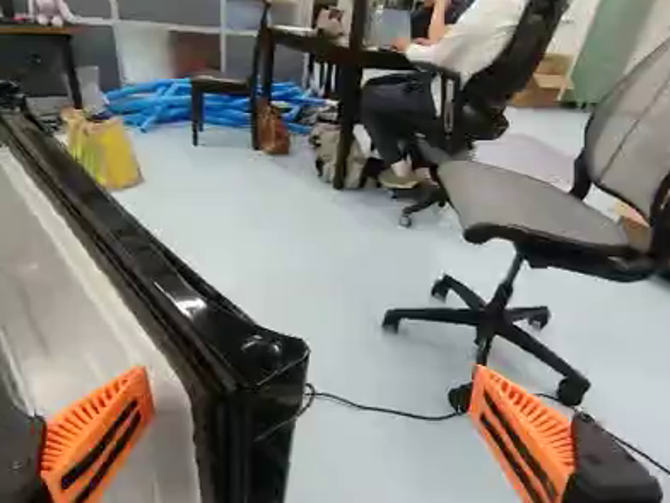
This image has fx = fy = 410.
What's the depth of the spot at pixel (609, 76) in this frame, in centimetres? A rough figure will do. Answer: 625 centimetres.
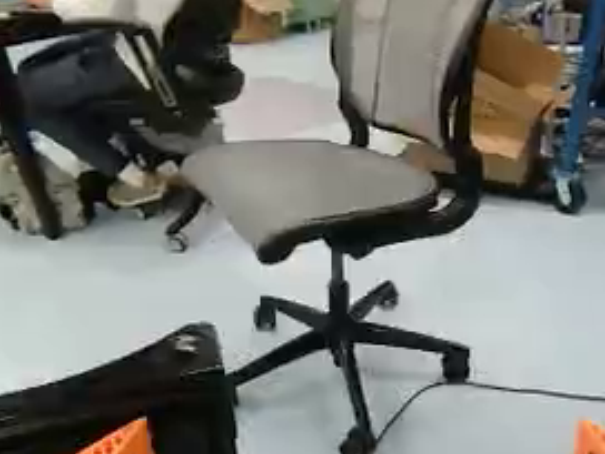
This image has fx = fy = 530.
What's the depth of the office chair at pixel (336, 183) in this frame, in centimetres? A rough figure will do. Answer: 106 centimetres.
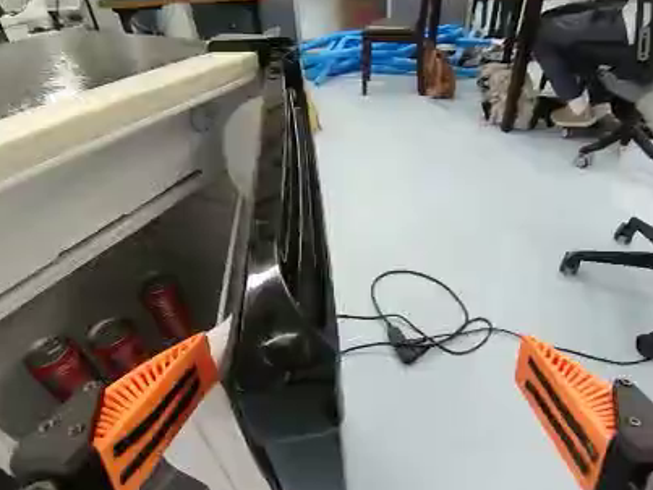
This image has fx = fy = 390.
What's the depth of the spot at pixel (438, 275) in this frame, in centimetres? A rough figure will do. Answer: 133 centimetres.
